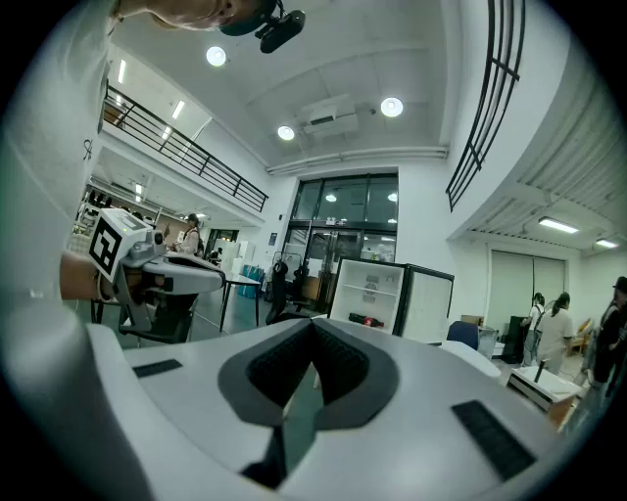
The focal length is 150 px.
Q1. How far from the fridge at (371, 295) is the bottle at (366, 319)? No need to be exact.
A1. about 18 cm

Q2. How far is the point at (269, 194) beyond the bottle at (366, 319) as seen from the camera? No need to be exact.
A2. about 475 cm

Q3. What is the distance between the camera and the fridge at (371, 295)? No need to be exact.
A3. about 99 cm

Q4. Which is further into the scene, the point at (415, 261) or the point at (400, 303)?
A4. the point at (415, 261)

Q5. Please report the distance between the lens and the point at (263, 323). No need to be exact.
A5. about 235 cm

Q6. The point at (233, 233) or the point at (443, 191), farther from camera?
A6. the point at (233, 233)

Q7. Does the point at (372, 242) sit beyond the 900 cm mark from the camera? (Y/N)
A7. N

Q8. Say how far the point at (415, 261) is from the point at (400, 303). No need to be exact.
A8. about 294 cm

